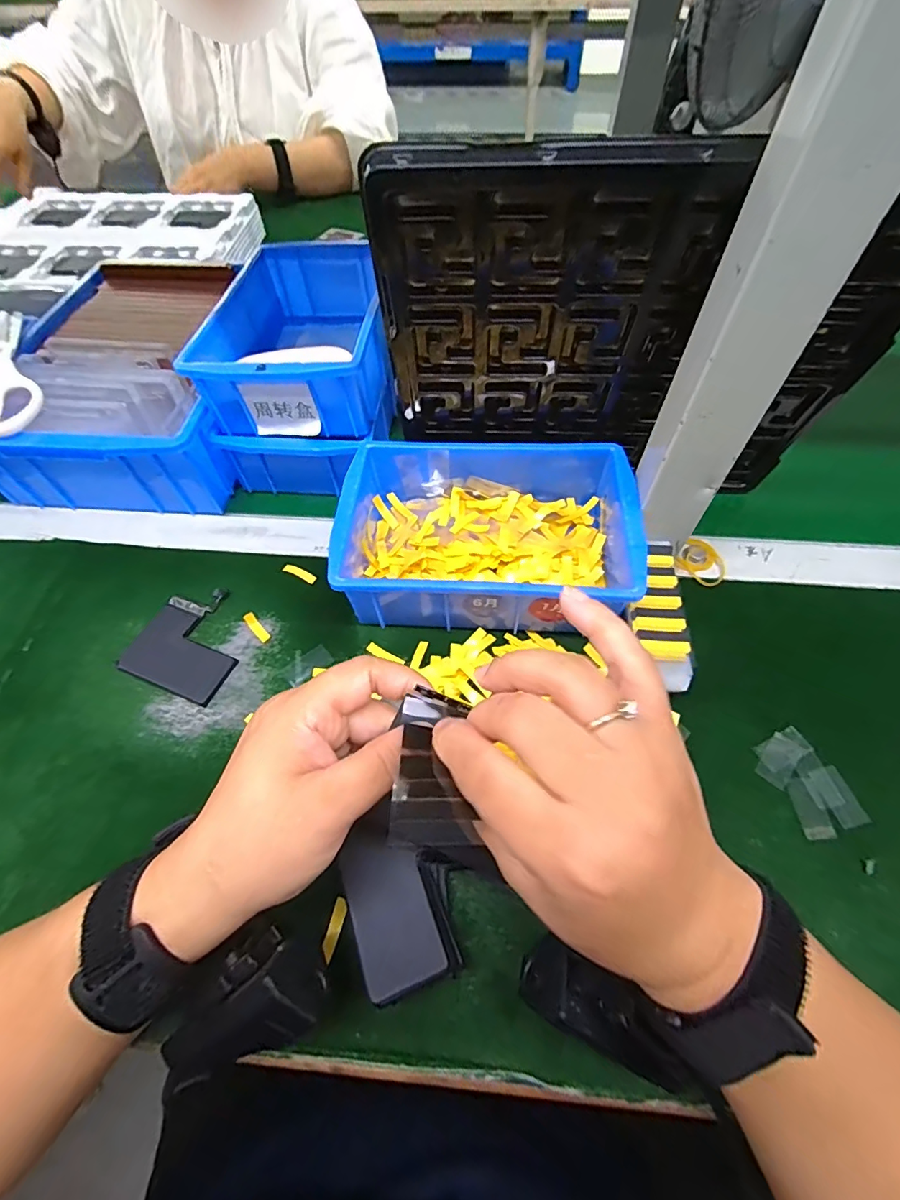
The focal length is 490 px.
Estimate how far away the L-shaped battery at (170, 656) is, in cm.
35.3
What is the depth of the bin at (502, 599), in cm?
35.6
